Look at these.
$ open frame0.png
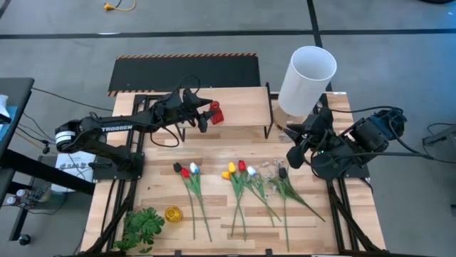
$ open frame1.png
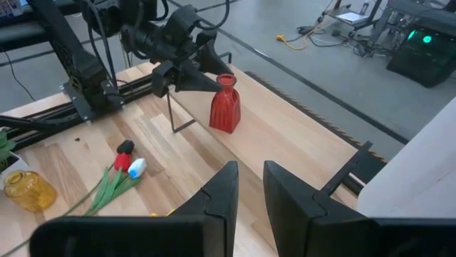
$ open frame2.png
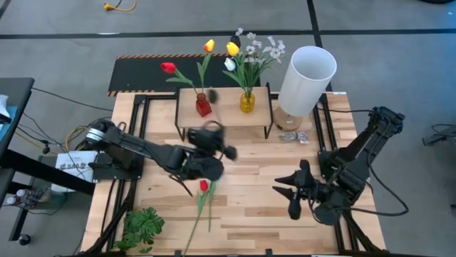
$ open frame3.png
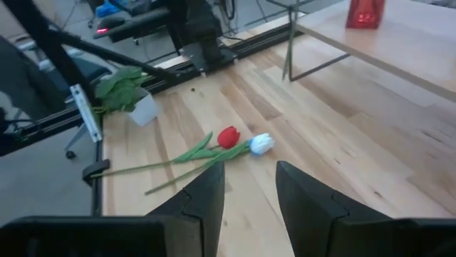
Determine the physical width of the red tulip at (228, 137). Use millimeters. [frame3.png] 47
